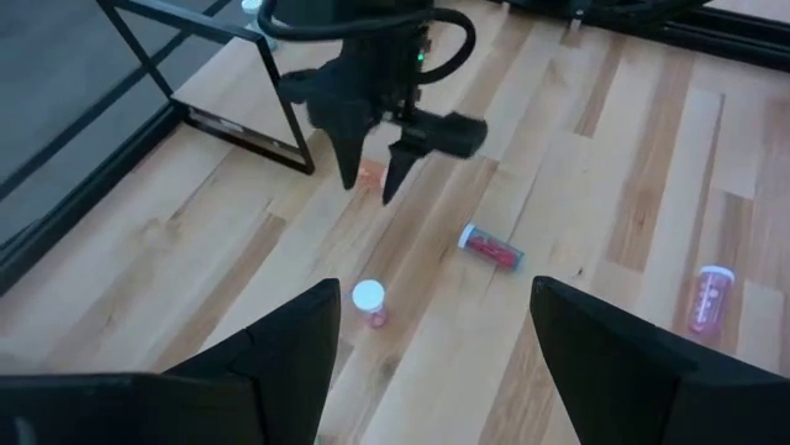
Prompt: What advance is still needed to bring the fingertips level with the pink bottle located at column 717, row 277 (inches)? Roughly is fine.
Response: 9 inches

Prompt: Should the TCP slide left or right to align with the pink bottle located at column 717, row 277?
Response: right

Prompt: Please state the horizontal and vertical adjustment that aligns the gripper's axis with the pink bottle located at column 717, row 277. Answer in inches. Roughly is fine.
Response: 11 inches right, then 4 inches down

